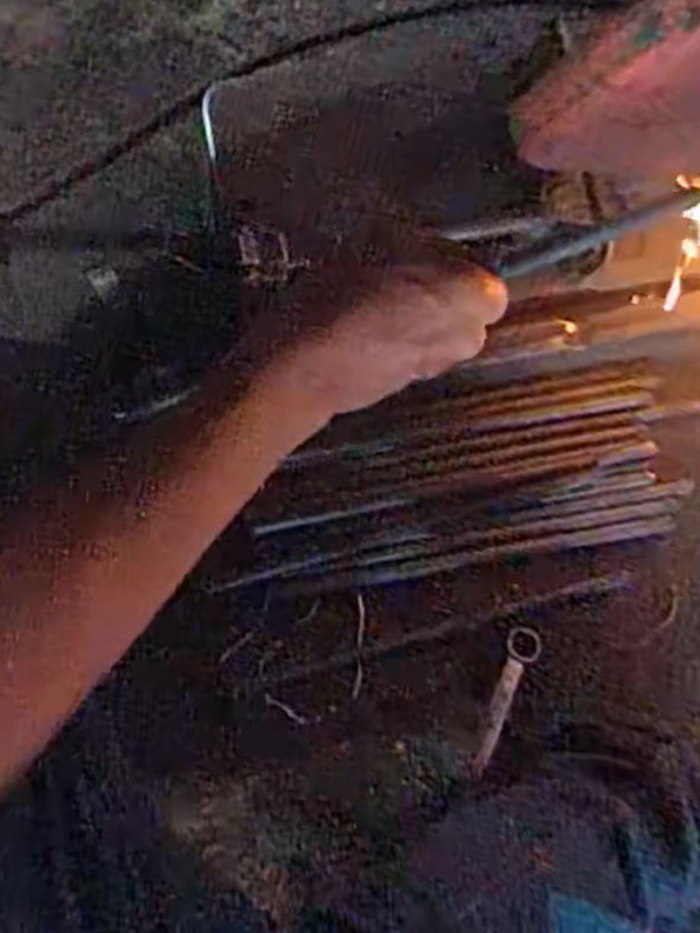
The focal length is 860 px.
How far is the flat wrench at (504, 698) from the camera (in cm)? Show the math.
Edge pixels: (522, 626), (480, 777)
True span across the line of sight: about 11.3 cm
Apparent span = sqrt((522 - 480)^2 + (777 - 626)^2) = 157 px
Depth = focal length * true span / apparent span = 860 * 11.3 / 157 = 61.9 cm
